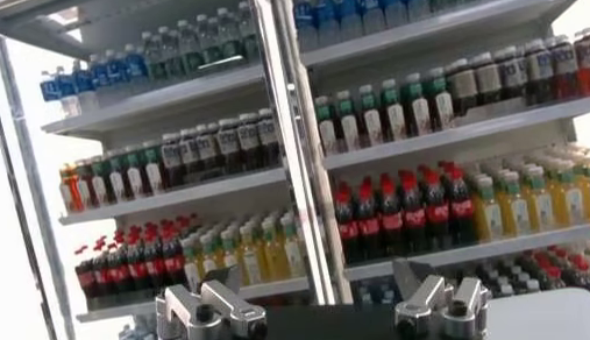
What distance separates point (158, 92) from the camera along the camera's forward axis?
1.35 meters

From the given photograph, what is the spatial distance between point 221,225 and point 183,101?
0.47m

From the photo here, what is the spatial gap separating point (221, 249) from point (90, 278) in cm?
49.8

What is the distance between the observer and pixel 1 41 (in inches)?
82.43

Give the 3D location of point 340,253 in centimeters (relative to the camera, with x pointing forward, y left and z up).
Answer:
(118.6, -14.2, -25.9)

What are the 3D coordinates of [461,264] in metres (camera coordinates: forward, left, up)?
(1.295, -0.575, -0.327)

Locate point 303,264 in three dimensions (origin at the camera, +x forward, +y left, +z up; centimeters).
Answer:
(121.6, -2.7, -30.2)

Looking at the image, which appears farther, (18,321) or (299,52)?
(18,321)

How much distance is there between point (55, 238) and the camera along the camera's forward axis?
210.7cm

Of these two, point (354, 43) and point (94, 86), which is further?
point (94, 86)

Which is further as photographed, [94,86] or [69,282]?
[69,282]

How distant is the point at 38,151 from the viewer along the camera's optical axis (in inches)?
83.21

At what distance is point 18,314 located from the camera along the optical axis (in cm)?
222.3

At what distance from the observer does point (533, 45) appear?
1108 millimetres

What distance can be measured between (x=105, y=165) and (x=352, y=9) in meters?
1.00

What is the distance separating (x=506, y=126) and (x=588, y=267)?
497 millimetres

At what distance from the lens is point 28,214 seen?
2112 mm

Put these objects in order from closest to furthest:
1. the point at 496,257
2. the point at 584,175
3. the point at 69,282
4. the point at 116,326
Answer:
the point at 584,175 → the point at 496,257 → the point at 116,326 → the point at 69,282

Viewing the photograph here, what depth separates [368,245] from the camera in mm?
1189

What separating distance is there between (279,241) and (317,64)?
58.0 centimetres

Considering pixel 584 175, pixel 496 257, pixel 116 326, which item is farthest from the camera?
pixel 116 326

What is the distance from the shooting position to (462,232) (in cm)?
113.1

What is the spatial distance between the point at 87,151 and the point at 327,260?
4.516 ft
